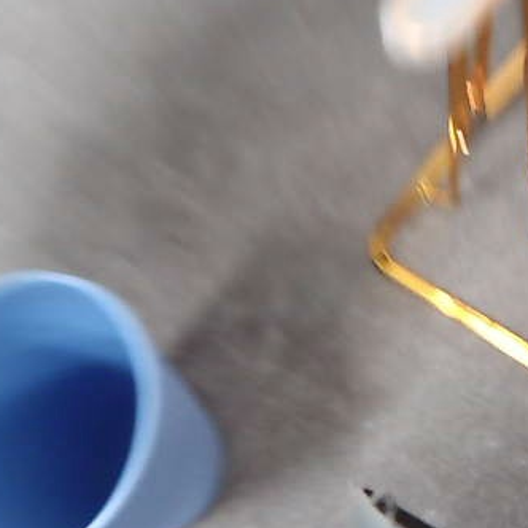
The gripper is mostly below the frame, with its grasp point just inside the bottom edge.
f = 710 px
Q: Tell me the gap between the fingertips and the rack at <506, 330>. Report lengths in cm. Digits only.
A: 17.6
